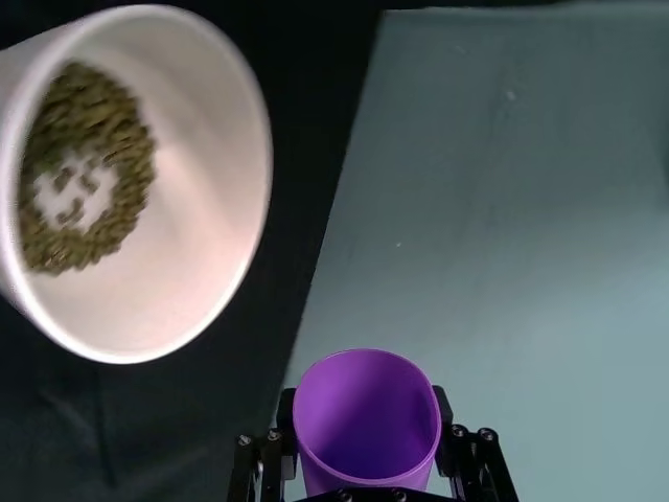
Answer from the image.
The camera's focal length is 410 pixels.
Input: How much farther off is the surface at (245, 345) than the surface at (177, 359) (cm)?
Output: The range offset of the surface at (245, 345) beyond the surface at (177, 359) is 8.8 cm.
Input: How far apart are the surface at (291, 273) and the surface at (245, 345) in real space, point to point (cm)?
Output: The vector from the surface at (291, 273) to the surface at (245, 345) has a length of 9.5 cm.
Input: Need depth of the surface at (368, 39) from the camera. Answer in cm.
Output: From where the picture was taken, the surface at (368, 39) is about 49.0 cm away.
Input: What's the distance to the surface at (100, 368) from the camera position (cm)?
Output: The distance from the camera to the surface at (100, 368) is 26.2 cm.
